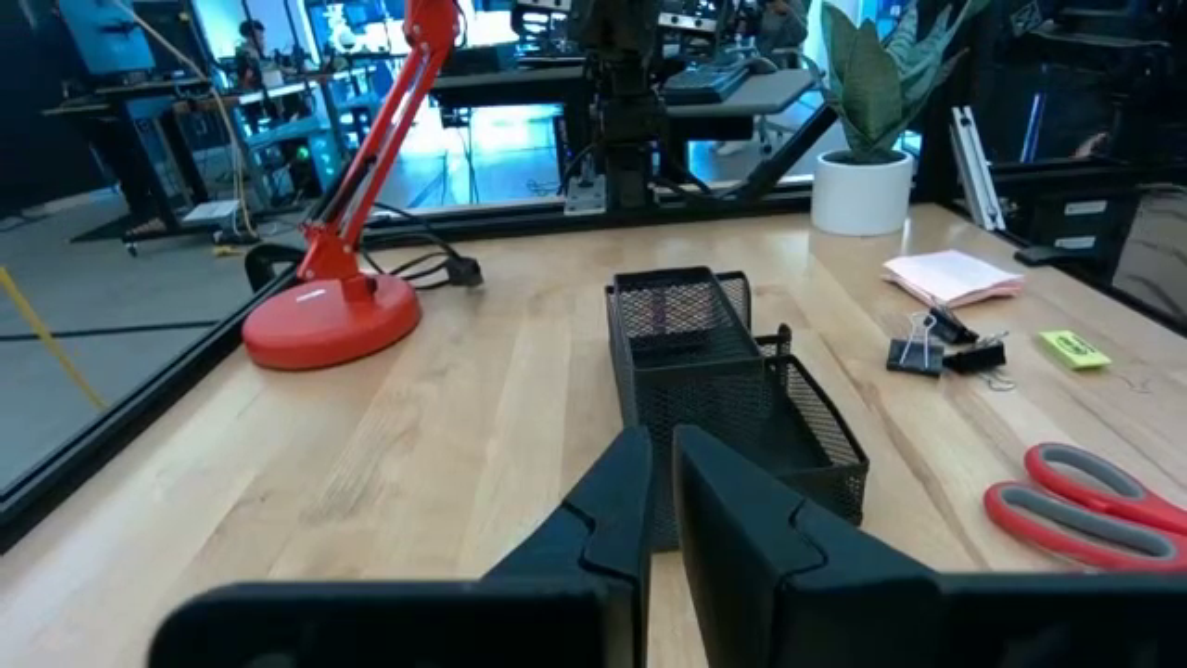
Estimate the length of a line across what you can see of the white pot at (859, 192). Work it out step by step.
Physical size ≈ 6.9 cm
Edges: (860, 235), (862, 166)
Size in pixels = √((862 - 860)² + (235 - 166)²) = 69 px
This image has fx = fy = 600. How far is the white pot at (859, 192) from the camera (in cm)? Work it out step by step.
Distance = focal length × physical size / size in pixels = 600 × 6.9 / 69 = 60.0 cm
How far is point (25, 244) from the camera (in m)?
4.17
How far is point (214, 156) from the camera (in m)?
4.02
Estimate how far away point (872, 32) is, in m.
0.52
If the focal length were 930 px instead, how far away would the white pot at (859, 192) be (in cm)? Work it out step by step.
Distance = focal length × physical size / size in pixels = 930 × 6.9 / 69 = 93.0 cm
